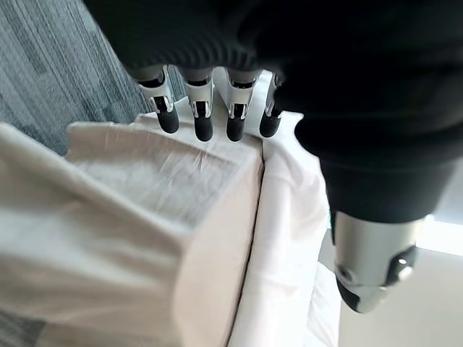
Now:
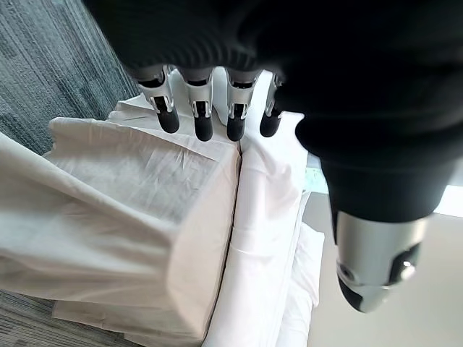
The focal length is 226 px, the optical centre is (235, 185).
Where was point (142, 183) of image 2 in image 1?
[155, 184]
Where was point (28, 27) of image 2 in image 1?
[61, 48]
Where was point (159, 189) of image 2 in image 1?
[173, 191]
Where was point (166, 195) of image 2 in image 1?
[180, 197]
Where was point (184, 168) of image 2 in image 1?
[201, 170]
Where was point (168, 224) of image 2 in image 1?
[180, 227]
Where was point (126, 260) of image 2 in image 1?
[127, 269]
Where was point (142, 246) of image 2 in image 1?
[148, 254]
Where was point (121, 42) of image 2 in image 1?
on the gripper
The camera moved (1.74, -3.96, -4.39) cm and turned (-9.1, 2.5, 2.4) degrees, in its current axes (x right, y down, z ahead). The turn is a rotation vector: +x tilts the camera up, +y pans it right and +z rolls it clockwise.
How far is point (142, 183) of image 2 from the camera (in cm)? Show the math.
In image 1: (155, 184)
Lens distortion: small
Without the rotation = (155, 184) rotated by (9.1, -2.5, -2.4) degrees = (142, 151)
Disparity in y = 151 − 183 = -32 px
Pixels from centre = 151 − 185 = -34 px
Depth = (focal length × move down − pixels from centre × move ahead) ÷ disparity = (226 × (-3.96) − (-34) × (-4.39)) ÷ (-32) = (-894.96 − 149.26) ÷ (-32) = -1044.22 ÷ (-32) = 32.6 cm
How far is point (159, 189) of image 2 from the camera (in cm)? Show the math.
In image 1: (173, 191)
Lens distortion: small
Without the rotation = (173, 191) rotated by (9.1, -2.5, -2.4) degrees = (161, 158)
Disparity in y = 158 − 189 = -31 px
Pixels from centre = 158 − 185 = -27 px
Depth = (focal length × move down − pixels from centre × move ahead) ÷ disparity = (226 × (-3.96) − (-27) × (-4.39)) ÷ (-31) = (-894.96 − 118.53) ÷ (-31) = -1013.49 ÷ (-31) = 32.7 cm
